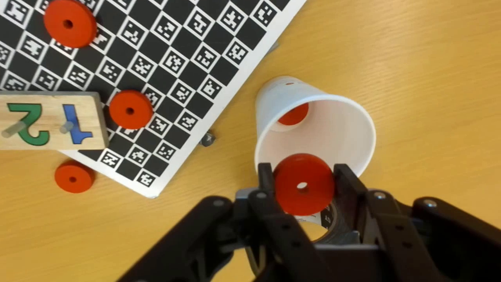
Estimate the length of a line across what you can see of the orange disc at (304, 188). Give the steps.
True size ≈ 3.7 cm
Edge pixels: (302, 153), (306, 215)
Apparent size = √((306 − 302)² + (215 − 153)²) = 62 px
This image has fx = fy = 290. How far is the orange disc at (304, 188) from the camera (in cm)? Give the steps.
Depth = focal length × true size ÷ apparent size = 290 × 3.7 ÷ 62 = 17.3 cm
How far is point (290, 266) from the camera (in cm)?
7.7
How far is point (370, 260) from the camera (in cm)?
9.0
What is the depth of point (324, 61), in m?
0.289
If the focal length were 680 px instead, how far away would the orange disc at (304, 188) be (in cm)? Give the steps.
Depth = focal length × true size ÷ apparent size = 680 × 3.7 ÷ 62 = 40.6 cm
